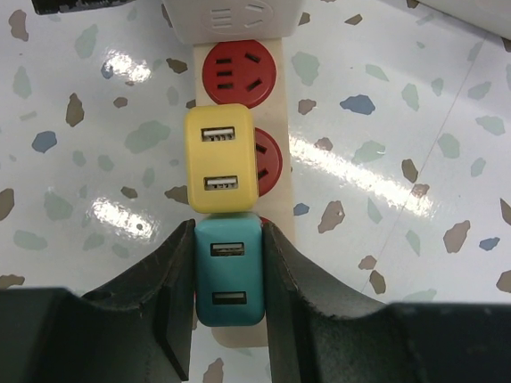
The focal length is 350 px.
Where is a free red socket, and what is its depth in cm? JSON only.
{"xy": [238, 70], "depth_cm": 17.2}
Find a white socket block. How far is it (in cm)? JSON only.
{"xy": [212, 5], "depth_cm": 13.8}
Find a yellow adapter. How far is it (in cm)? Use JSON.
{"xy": [218, 131], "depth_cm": 12.7}
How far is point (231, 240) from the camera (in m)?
0.128
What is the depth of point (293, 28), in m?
0.159
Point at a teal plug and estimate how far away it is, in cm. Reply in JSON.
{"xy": [228, 238], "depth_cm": 12.8}
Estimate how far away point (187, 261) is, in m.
0.112
